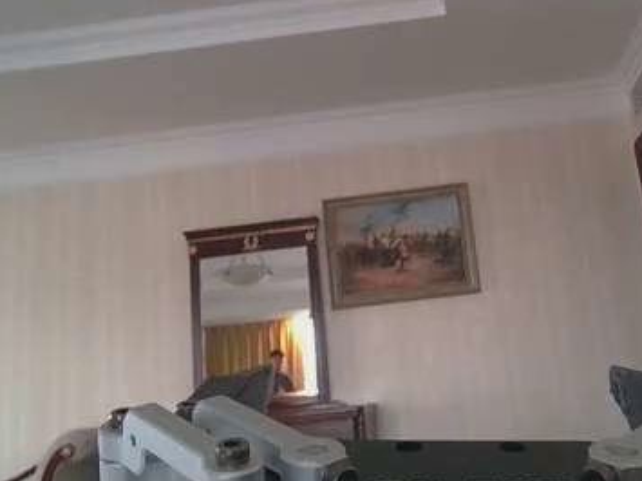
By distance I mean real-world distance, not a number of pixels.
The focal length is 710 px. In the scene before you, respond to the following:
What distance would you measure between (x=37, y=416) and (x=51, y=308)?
0.56m

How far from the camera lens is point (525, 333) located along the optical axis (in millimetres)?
3503

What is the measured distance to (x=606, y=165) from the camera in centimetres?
358.3

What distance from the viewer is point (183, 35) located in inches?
121.39

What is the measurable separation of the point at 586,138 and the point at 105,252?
2.66 m

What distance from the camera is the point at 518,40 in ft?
10.48

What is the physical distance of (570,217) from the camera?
11.716 ft

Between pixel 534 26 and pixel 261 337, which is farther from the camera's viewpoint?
pixel 261 337

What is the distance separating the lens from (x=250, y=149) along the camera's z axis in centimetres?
396.0

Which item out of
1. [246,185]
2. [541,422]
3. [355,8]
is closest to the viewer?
[355,8]

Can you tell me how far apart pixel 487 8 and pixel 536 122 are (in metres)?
0.99

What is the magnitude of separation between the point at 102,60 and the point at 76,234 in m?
1.20

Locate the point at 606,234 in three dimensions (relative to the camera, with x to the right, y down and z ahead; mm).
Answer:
(1475, -31, 3518)

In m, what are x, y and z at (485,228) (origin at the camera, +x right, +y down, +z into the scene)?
(0.863, -0.062, 3.642)

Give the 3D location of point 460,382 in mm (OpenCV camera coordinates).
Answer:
(700, 711, 3518)

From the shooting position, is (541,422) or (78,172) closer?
(541,422)

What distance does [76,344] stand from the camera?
3920 mm

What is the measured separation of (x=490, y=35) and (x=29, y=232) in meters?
2.69

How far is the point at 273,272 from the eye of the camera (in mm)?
3770

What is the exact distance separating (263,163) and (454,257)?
116.6 cm

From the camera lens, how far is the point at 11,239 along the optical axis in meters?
4.11

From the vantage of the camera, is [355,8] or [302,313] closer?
[355,8]

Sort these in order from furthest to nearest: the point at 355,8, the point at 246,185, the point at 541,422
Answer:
1. the point at 246,185
2. the point at 541,422
3. the point at 355,8
